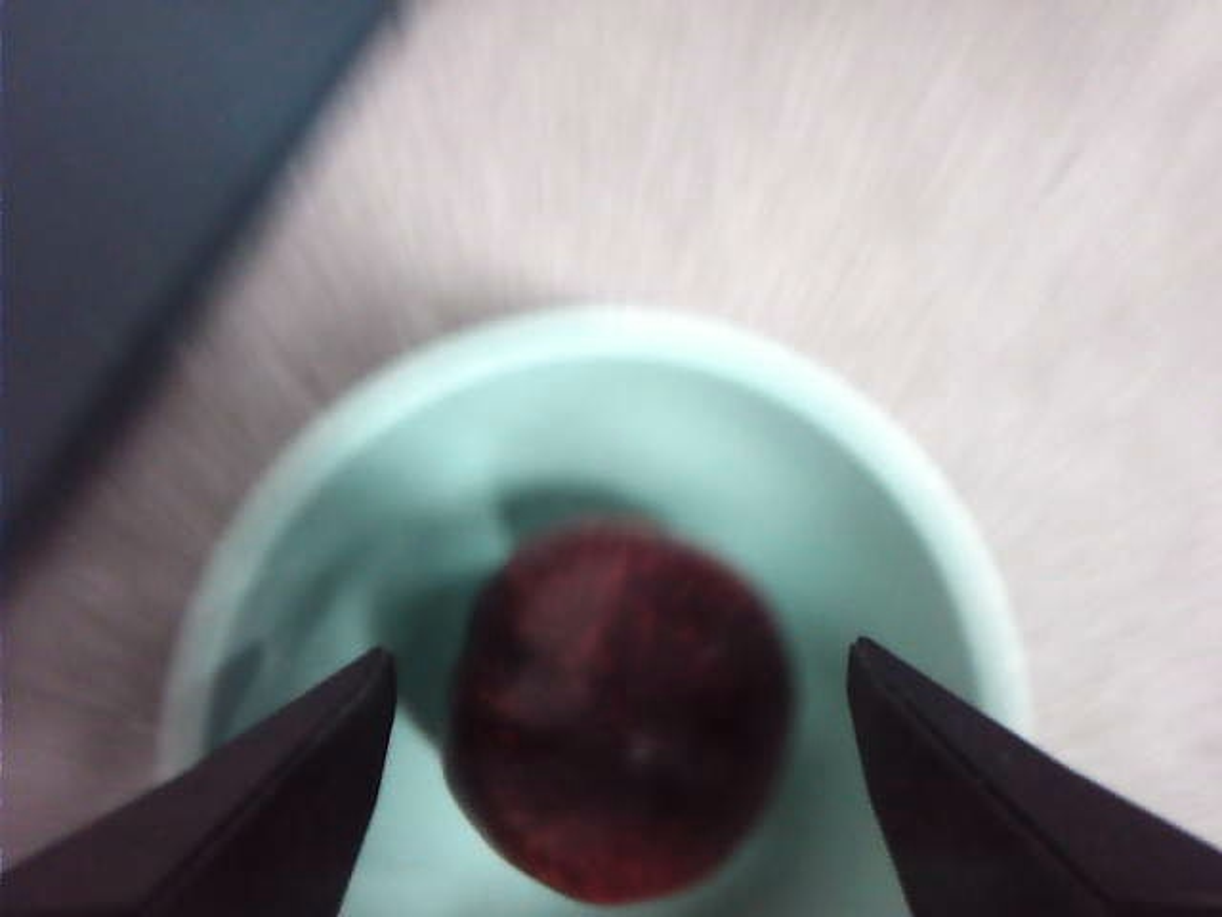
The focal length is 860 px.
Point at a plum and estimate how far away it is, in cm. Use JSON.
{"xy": [621, 705], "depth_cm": 12.2}
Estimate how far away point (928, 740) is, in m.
0.095
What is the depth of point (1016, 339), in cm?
20.3
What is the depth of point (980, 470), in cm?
19.7
